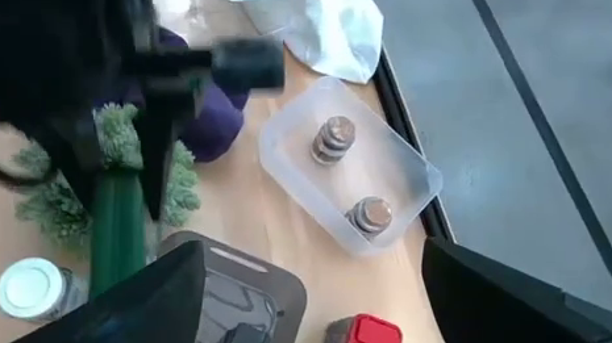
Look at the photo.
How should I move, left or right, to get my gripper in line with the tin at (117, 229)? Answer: left
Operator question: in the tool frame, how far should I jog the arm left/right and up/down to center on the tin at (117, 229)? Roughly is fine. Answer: left by 9 cm and down by 4 cm
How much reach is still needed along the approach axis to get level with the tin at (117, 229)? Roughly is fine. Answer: 11 cm
